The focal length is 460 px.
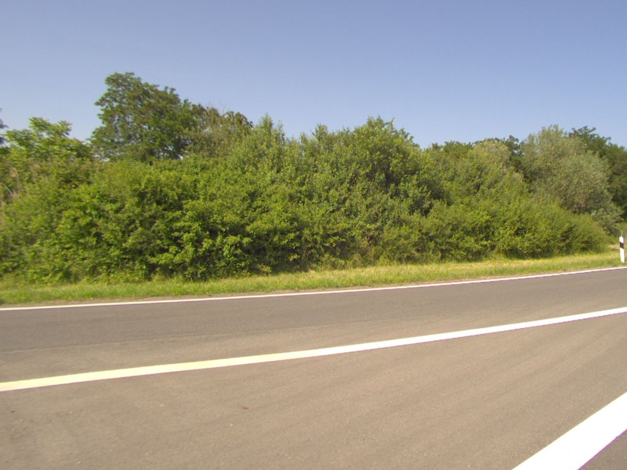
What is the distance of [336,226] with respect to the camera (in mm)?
16917

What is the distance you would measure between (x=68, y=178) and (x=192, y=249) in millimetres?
8738

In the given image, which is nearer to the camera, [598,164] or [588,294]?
[588,294]

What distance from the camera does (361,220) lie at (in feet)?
59.4

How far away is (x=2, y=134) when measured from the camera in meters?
26.5

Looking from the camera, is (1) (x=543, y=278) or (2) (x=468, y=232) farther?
(2) (x=468, y=232)

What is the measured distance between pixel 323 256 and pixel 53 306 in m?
9.38

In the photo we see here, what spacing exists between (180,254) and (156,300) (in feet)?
12.4

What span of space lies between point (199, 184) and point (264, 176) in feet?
14.4

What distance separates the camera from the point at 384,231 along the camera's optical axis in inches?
742

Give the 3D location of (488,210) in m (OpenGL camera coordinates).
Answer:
(8.52, 1.14, -21.88)

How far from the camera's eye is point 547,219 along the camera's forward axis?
77.5 feet

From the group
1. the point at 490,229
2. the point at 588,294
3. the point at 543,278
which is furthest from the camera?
the point at 490,229

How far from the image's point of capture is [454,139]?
60.4m

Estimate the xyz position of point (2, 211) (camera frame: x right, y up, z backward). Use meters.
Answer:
(-10.85, 0.80, -16.77)

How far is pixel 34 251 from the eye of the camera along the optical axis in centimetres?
1405

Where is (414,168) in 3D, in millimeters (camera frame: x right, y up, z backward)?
(4968, 3141, -22179)

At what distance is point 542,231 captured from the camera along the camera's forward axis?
23469mm

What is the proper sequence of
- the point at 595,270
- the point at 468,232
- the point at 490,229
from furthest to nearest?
the point at 490,229
the point at 468,232
the point at 595,270

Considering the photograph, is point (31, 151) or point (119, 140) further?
point (119, 140)

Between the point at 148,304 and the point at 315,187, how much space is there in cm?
1022

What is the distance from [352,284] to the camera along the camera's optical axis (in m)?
12.1

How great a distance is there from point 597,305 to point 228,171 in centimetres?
1439
